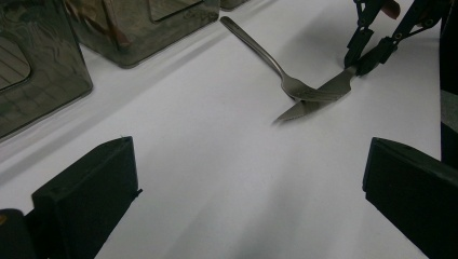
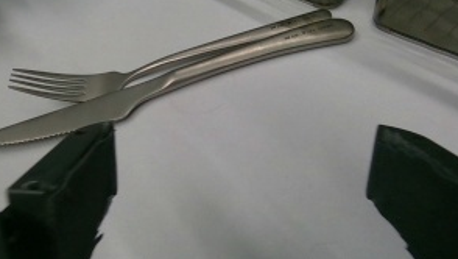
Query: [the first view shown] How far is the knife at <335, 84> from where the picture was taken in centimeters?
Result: 23.2
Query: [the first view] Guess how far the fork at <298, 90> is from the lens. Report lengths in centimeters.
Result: 21.9
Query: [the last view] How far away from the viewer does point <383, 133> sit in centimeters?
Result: 8.8
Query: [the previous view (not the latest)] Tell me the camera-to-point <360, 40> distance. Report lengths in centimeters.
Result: 23.8
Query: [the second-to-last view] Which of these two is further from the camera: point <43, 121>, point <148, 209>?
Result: point <43, 121>
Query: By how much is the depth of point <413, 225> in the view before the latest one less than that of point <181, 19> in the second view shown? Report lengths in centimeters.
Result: 16.2
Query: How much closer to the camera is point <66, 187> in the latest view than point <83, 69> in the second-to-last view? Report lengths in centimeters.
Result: 11.0
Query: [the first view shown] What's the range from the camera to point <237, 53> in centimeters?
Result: 25.2
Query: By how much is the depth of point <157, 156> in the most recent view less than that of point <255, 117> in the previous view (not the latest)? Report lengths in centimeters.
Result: 2.6
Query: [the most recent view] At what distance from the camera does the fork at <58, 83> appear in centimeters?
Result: 20.0
